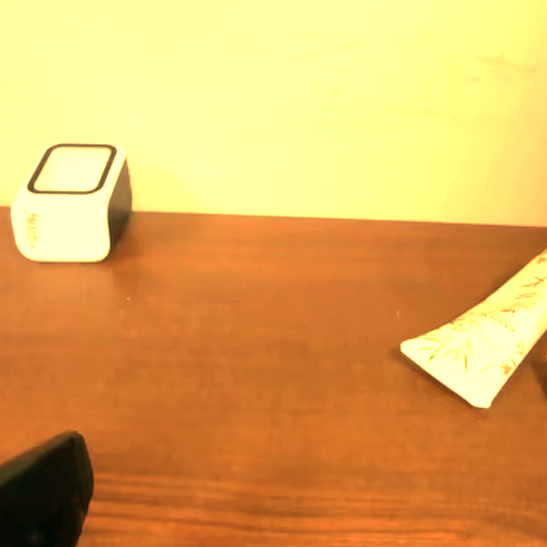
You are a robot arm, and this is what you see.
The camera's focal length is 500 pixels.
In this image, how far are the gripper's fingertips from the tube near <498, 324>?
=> 0.314 m
